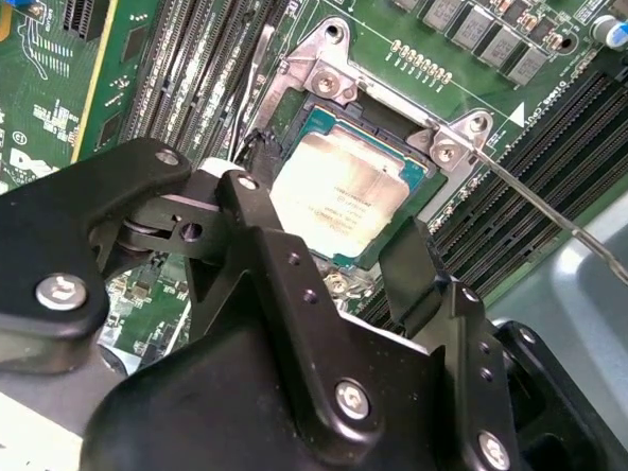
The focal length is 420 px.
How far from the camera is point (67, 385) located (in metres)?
0.061

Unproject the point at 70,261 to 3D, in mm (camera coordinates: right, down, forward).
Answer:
(-40, 4, 67)

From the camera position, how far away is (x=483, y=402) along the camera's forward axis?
3.18 inches

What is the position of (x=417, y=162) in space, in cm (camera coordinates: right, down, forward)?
(3.6, -2.5, 14.6)

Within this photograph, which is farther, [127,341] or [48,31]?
[127,341]

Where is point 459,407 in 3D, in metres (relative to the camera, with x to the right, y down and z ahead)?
(0.026, 0.031, 0.077)

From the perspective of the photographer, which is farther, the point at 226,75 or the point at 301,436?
the point at 226,75

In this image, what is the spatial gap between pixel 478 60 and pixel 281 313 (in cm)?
10.3

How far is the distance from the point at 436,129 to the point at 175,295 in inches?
5.36

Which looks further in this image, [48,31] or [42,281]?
[48,31]

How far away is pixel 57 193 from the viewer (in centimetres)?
7.8

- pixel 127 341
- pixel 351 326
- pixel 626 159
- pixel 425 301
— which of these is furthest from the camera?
pixel 127 341

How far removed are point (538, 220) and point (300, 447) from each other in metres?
0.135

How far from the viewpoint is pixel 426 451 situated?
73 mm

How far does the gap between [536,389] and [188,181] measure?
0.103 m

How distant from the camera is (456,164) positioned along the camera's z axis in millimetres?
144

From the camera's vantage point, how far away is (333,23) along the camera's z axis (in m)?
0.124

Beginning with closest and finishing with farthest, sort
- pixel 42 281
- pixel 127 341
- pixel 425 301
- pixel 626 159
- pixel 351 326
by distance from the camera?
pixel 42 281 → pixel 351 326 → pixel 425 301 → pixel 626 159 → pixel 127 341

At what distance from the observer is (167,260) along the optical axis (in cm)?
18.4

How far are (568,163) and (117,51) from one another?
0.148 m

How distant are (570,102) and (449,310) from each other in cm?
7.9

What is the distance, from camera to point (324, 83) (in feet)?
0.428

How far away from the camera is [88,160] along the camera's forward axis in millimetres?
91
